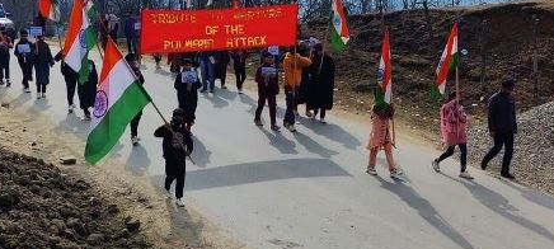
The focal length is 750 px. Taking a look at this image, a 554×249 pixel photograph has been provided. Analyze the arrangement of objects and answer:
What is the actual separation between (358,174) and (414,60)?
1248 cm

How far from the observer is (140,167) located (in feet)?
38.3

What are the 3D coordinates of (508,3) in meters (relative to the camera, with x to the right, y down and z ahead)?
(7.77, -4.07, 25.18)

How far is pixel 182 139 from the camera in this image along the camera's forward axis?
386 inches

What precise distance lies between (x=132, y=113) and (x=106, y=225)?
1.39 metres

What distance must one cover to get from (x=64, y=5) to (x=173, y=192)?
69.4 meters

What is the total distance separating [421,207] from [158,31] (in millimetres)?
6356

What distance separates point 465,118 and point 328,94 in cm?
416

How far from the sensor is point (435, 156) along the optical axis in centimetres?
1387

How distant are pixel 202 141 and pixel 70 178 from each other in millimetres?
3233

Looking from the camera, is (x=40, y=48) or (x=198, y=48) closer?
(x=198, y=48)

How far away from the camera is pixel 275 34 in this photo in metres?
15.2

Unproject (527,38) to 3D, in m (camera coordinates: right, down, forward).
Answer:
(7.64, -2.62, 22.95)

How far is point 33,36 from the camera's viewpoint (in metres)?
19.1

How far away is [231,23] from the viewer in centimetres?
1499

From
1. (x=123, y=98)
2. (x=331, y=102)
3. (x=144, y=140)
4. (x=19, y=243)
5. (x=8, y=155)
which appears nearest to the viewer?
(x=19, y=243)

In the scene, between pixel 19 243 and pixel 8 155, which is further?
pixel 8 155

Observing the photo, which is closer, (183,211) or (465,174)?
(183,211)

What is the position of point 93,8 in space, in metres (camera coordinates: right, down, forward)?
(-5.35, -3.38, 21.74)

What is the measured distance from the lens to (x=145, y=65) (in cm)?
2448

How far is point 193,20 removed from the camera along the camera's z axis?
14.6 metres

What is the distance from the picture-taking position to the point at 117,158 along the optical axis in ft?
39.9

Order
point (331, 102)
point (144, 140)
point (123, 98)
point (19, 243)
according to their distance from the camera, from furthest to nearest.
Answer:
point (331, 102)
point (144, 140)
point (123, 98)
point (19, 243)
